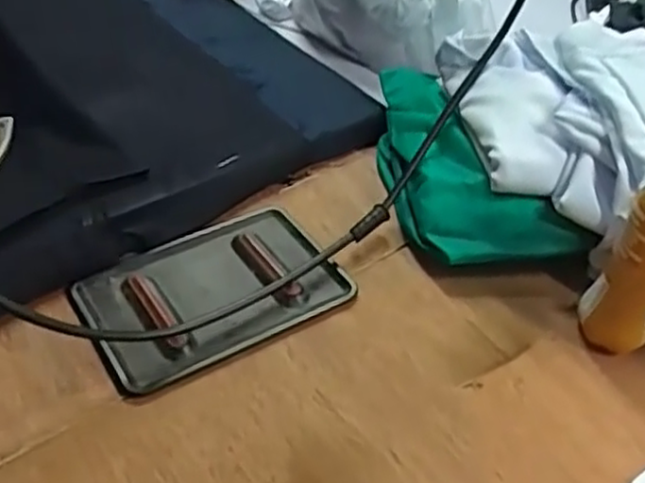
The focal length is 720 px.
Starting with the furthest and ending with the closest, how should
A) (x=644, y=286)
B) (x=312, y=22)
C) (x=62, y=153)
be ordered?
(x=312, y=22)
(x=62, y=153)
(x=644, y=286)

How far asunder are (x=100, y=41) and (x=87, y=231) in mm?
579

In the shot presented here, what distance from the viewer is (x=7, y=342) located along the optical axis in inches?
22.51

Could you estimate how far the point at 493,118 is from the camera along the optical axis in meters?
0.677

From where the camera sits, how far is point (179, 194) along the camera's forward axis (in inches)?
27.13

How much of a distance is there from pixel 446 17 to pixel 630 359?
1.551ft

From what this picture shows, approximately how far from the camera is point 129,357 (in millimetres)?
556

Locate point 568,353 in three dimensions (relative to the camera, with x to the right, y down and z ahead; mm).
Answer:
(210, 96, 623)

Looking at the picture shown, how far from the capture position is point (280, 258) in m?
0.686

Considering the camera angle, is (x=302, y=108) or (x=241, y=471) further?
(x=302, y=108)

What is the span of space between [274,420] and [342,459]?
0.192 ft

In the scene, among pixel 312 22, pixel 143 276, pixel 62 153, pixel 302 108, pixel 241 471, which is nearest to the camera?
pixel 241 471

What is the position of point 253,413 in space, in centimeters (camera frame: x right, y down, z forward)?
(-5.2, 13.0, 54.4)

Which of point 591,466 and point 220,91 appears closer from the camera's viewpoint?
point 591,466

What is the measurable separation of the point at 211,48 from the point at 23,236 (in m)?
0.383

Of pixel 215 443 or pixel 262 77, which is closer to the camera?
pixel 215 443

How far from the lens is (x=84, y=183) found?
2.218 feet

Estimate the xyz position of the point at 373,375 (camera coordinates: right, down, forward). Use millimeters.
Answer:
(41, 108, 580)

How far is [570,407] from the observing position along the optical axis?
23.00 inches

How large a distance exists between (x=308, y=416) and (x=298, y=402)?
0.045ft

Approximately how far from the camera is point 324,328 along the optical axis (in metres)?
0.615

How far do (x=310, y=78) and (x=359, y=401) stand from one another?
0.440m

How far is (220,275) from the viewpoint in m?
0.640
